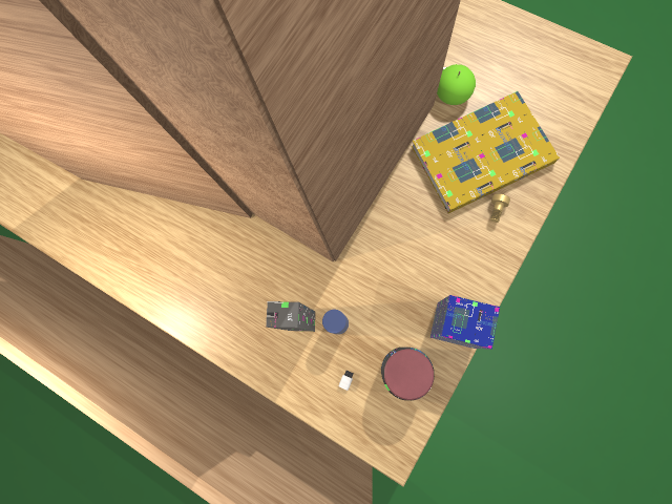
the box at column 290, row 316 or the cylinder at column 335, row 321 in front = The box
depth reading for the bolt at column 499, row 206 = 0.795 m
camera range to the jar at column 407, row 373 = 0.680 m
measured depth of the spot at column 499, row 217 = 0.793 m
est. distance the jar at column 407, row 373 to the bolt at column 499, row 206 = 0.339 m
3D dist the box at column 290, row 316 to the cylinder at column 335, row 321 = 0.115 m
